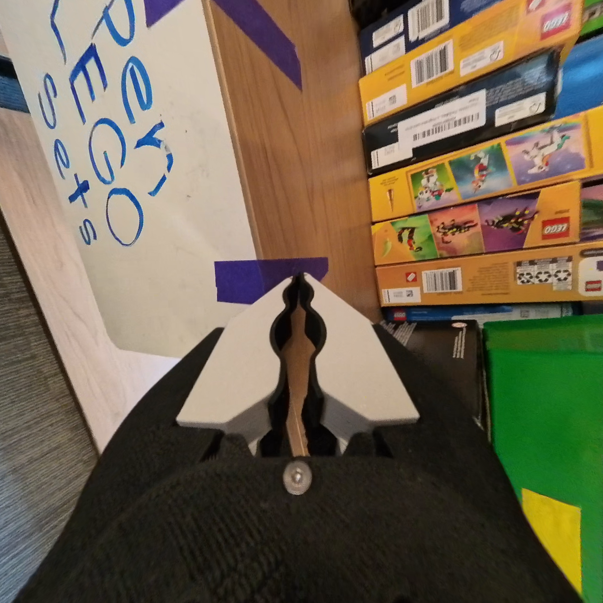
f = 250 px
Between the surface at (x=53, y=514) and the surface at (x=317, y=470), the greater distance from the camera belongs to the surface at (x=53, y=514).
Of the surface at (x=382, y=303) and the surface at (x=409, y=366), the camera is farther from the surface at (x=382, y=303).
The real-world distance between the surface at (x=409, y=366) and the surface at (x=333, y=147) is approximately 197 mm.
